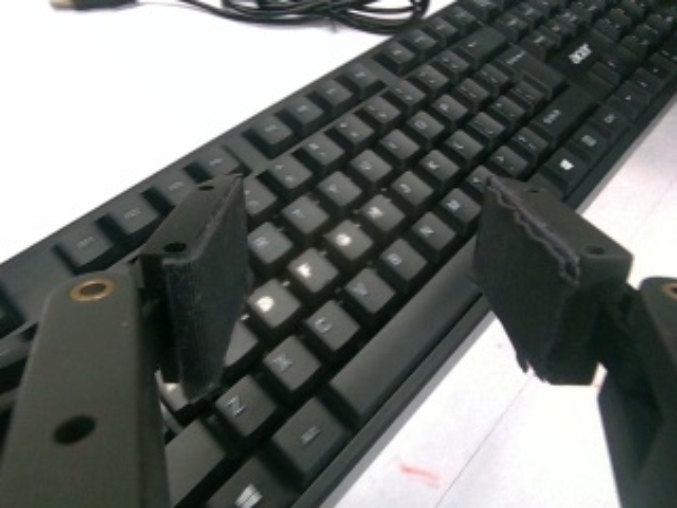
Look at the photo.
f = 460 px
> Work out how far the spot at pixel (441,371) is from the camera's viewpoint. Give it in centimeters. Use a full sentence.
From the lens, the spot at pixel (441,371) is about 17 cm away.
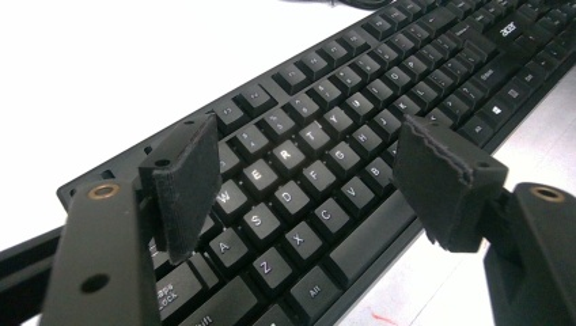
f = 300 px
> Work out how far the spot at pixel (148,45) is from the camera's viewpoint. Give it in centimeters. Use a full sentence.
From the lens, the spot at pixel (148,45) is about 21 cm away.
